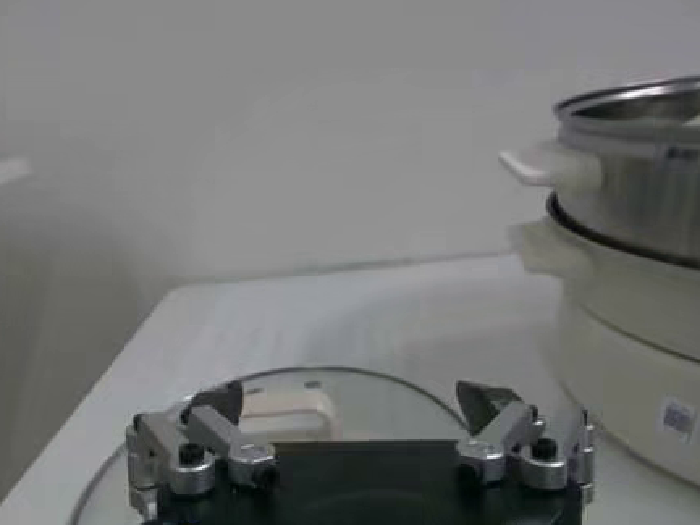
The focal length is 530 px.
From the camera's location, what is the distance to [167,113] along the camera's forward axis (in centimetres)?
66.6

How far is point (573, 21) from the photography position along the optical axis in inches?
24.70

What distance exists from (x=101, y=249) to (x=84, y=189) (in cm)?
8.6

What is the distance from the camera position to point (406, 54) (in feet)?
2.104

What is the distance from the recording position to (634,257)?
0.311 metres

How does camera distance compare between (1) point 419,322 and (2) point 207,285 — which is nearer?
(1) point 419,322

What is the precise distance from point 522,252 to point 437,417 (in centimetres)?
14.2

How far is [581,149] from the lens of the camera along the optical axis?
340 millimetres

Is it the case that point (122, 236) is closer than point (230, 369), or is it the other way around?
point (230, 369)

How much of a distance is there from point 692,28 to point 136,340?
73.2 centimetres

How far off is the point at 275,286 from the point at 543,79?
421 mm

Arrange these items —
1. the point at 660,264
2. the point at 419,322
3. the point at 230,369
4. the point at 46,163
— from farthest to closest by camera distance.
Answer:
the point at 46,163, the point at 419,322, the point at 230,369, the point at 660,264

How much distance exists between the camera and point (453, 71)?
2.128 ft

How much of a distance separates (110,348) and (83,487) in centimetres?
43.5

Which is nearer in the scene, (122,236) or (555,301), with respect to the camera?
(555,301)

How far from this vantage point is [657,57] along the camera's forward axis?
0.640m

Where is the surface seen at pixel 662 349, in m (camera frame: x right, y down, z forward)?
(0.184, 0.052, 0.321)

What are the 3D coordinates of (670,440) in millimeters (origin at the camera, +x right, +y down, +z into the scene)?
(192, 107, 326)

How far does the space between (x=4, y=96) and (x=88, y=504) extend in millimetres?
551

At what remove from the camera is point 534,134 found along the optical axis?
673mm

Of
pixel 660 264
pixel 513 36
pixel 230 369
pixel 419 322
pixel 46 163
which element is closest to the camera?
pixel 660 264

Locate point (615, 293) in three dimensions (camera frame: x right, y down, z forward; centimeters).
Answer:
(16.4, 1.9, 33.7)

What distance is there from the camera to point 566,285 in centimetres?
39.3
